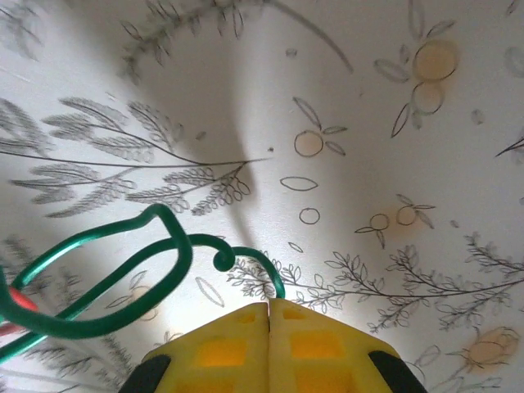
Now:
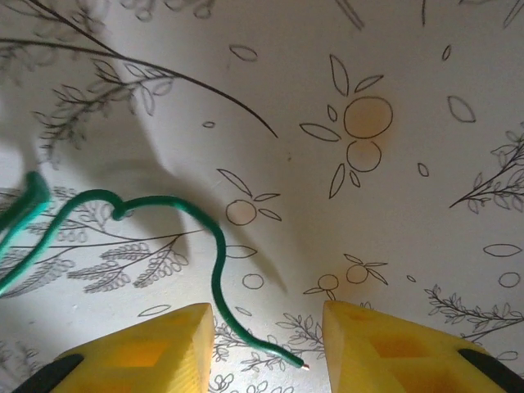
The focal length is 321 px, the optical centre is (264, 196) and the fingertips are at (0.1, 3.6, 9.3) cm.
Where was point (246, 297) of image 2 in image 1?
[300, 232]
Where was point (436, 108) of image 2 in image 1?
[497, 59]
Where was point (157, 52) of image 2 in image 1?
out of view
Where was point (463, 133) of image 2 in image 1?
[516, 85]
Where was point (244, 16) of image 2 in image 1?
out of view
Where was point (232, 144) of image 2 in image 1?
[311, 75]
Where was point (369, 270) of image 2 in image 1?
[418, 213]
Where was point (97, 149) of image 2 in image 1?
[180, 67]
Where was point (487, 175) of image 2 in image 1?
out of view
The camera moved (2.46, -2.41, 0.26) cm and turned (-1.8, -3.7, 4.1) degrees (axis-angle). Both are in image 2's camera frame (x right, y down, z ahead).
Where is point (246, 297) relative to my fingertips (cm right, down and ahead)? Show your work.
Match in image 1: (300, 232)
Lens distortion: small
Corrected for the turn = (300, 232) rotated by (1.8, 3.7, -4.1) degrees = (323, 219)
Shift in y = 219 - 297 = -78 px
Pixels from centre = 219 - 196 = 23 px
Depth = (focal length * move down - pixels from centre * move ahead) / shift = (321 * (-2.41) - 23 * 0.26) / (-78) = (-773.61 - 5.98) / (-78) = -779.59 / (-78) = 10.0 cm
Right of the camera = (x - centre x) * depth / focal length = (246 - 264) * 10.0 / 321 = -0.6 cm
Down from the camera = (y - centre y) * depth / focal length = (297 - 196) * 10.0 / 321 = 3.1 cm
Offset = (right, down, depth) - fingertips = (-0.6, 3.1, 10.0) - (0.1, 3.6, 9.3) = (-0.7, -0.5, 0.7) cm
Between the fingers? maybe
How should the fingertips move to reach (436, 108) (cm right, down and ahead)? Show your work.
Match in image 1: (497, 59)
Lens distortion: small
Corrected for the turn = (497, 59) rotated by (1.8, 3.7, -4.1) degrees = (523, 21)
Shift in x = 523 - 436 = 87 px
Pixels from centre = 523 - 264 = 259 px
Depth = (focal length * move right - pixels from centre * move ahead) / shift = (321 * 2.46 - 259 * 0.26) / 87 = (789.66 - 67.34) / 87 = 722.32 / 87 = 8.3 cm
Right of the camera = (x - centre x) * depth / focal length = (436 - 264) * 8.3 / 321 = 4.4 cm
Down from the camera = (y - centre y) * depth / focal length = (108 - 196) * 8.3 / 321 = -2.3 cm
Offset = (right, down, depth) - fingertips = (4.4, -2.3, 8.3) - (0.1, 3.6, 9.3) = (4.3, -5.9, -1.0) cm
Between the fingers? no
